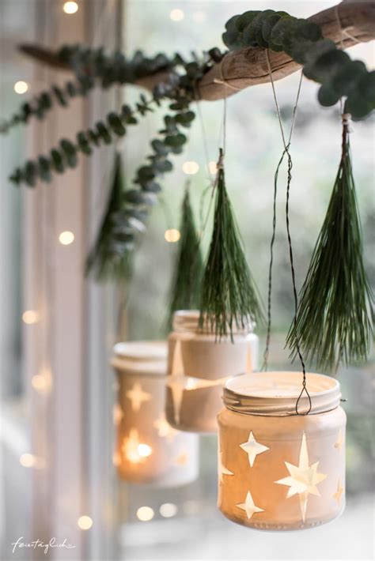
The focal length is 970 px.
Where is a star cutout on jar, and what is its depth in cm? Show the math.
Position in the image: (302, 478)
Edge pixels: (303, 521), (304, 431)
Span in the image = √((304 - 303)² + (521 - 431)²) = 90 px
Real span ≈ 5.5 cm
Distance = focal length · real span / span in the image = 970 · 5.5 / 90 = 59.3 cm
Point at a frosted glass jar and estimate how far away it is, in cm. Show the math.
Position in the image: (281, 451)
Edge pixels: (281, 372), (282, 528)
Span in the image = √((282 - 281)² + (528 - 372)²) = 156 px
Real span ≈ 9.7 cm
Distance = focal length · real span / span in the image = 970 · 9.7 / 156 = 60.3 cm
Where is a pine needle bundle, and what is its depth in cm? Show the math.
Position in the image: (336, 281)
Edge pixels: (329, 367), (346, 118)
Span in the image = √((346 - 329)² + (367 - 118)²) = 250 px
Real span ≈ 14.8 cm
Distance = focal length · real span / span in the image = 970 · 14.8 / 250 = 57.4 cm
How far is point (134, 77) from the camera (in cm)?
84.9
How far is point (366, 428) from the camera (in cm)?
78.1
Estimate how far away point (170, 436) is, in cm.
83.0
